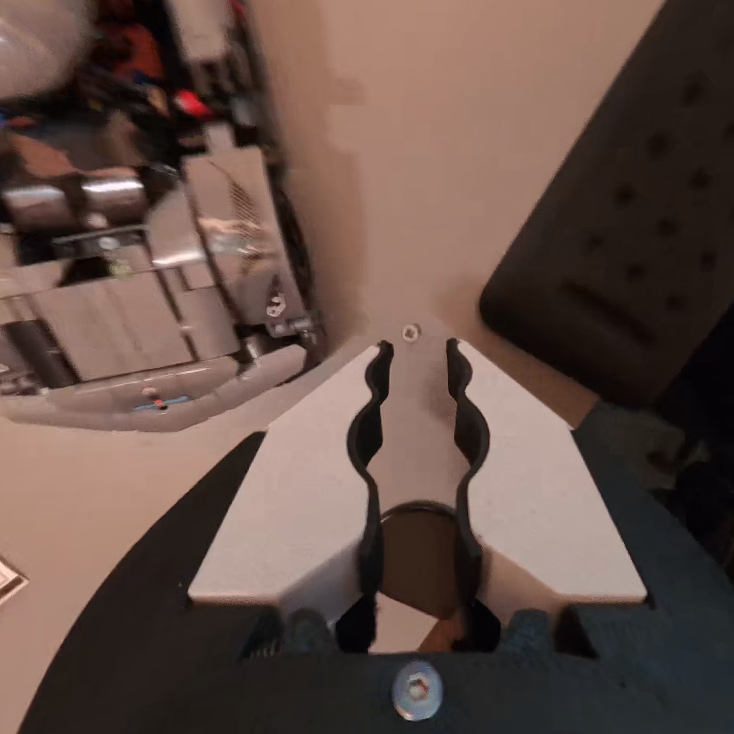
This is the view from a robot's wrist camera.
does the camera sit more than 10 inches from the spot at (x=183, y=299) No
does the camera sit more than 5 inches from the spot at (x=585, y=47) Yes
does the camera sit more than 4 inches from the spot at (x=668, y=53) Yes
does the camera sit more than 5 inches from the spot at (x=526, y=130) Yes
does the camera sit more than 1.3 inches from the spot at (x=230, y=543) Yes
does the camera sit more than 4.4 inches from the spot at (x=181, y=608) No
